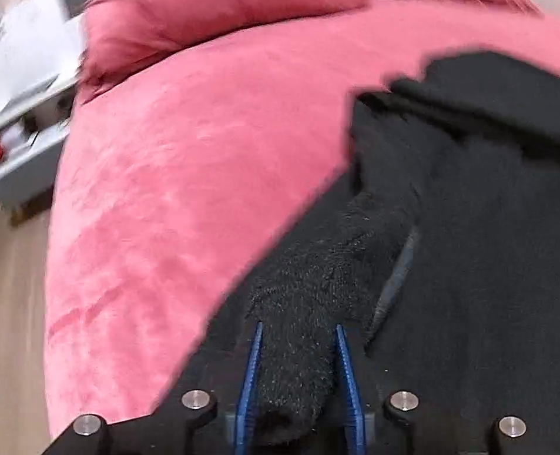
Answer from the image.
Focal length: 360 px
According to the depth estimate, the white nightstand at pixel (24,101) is 110 cm from the camera.
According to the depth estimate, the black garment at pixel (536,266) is 19 cm from the camera.
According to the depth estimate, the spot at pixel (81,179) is 45 cm from the camera.
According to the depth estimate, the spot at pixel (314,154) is 36 cm from the camera.
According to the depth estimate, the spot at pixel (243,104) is 48 cm from the camera.
